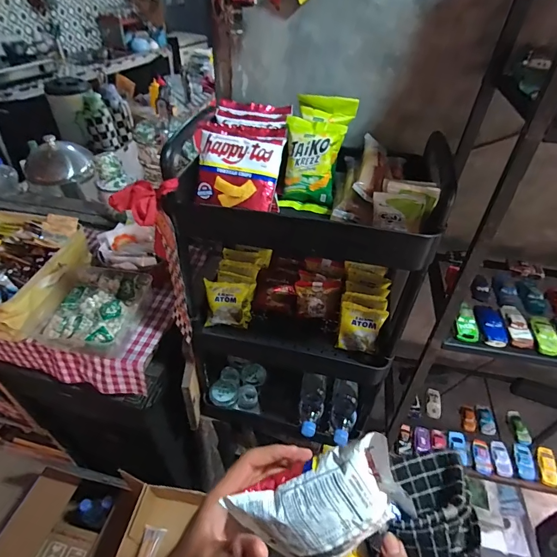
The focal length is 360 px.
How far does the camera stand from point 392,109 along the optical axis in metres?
0.663

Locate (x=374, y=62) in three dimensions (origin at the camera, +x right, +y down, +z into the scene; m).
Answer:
(0.167, -0.376, 0.623)

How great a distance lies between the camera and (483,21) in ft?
1.839

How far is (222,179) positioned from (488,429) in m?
0.863

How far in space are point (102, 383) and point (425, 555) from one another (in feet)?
2.252

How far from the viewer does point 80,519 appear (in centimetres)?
109.5

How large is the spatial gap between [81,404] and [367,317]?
3.213 ft

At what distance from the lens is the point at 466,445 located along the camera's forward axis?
2.785 feet

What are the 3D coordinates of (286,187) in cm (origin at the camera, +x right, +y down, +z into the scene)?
(1.3, -16.0, 63.3)

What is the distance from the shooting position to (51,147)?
116.0 centimetres

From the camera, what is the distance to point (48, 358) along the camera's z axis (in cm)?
78.4

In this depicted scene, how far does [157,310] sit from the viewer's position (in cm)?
82.7

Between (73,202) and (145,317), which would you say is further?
(73,202)

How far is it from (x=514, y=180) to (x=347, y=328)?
40.4cm

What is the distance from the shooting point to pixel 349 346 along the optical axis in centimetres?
74.8

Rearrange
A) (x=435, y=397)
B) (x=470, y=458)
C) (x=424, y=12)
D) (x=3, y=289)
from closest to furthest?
(x=424, y=12) → (x=3, y=289) → (x=470, y=458) → (x=435, y=397)

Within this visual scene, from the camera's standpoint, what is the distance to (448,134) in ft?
2.203

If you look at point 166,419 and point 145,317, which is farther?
point 166,419

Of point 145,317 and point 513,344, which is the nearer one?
point 513,344

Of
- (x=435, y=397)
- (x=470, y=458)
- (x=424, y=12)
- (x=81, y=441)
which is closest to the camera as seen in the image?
(x=424, y=12)

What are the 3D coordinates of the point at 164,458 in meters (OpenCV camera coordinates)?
(-0.331, 0.524, 1.041)

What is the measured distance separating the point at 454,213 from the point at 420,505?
589 millimetres

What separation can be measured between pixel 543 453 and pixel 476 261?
2.123 feet
